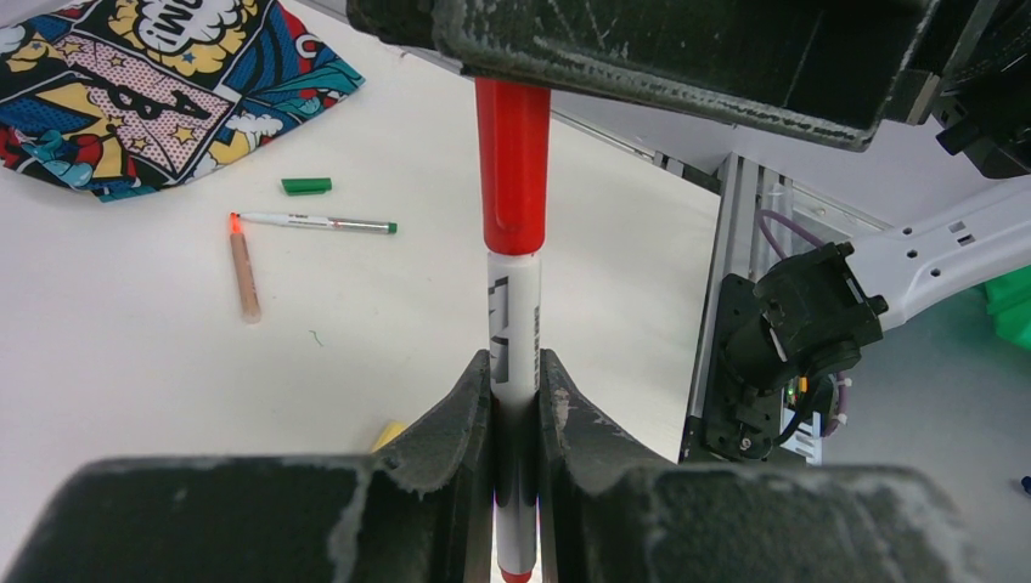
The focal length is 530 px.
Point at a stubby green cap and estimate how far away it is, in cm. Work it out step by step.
Position in the image: (306, 186)
Edge pixels: (282, 187), (332, 185)
Span in the image = √((332 - 282)² + (187 - 185)²) = 50 px
Real span ≈ 4.2 cm
Depth = focal length × real span / span in the image = 530 × 4.2 / 50 = 44.5 cm
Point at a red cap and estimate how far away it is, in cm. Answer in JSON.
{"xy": [512, 170], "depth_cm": 8.2}
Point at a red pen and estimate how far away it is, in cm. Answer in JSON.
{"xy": [516, 318], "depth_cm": 9.7}
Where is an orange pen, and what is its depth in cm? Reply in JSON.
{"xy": [244, 277], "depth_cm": 40.6}
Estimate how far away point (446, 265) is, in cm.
47.1
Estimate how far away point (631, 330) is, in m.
0.488
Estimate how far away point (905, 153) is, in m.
0.608
